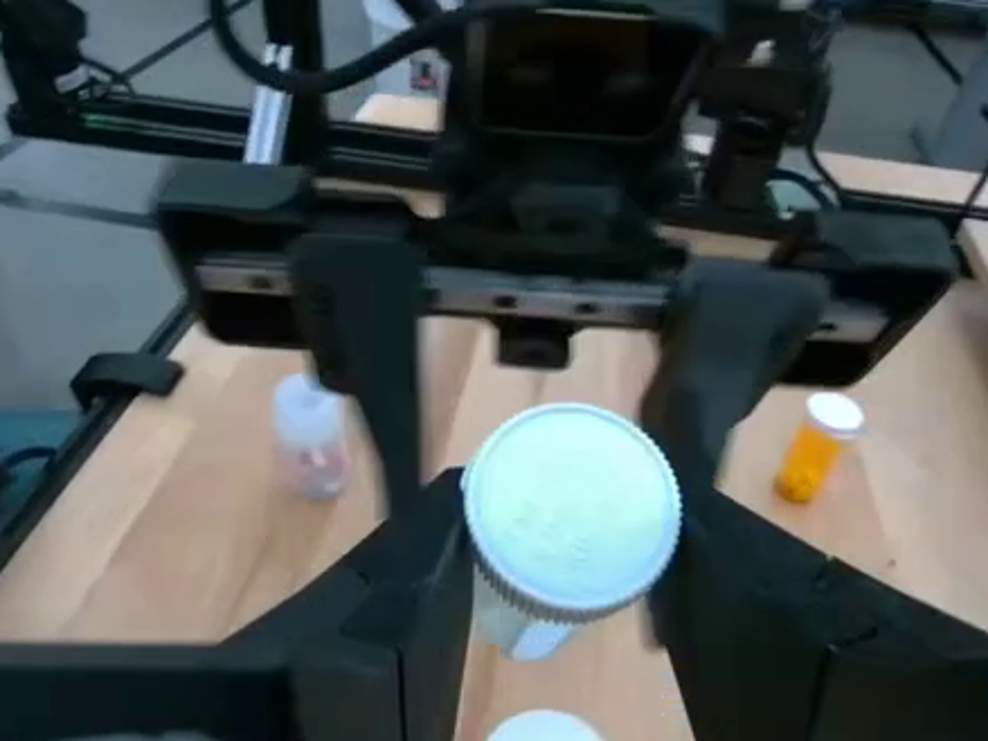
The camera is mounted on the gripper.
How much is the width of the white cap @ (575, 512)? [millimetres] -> Approximately 27 millimetres
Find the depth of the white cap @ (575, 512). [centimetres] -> Approximately 9 centimetres
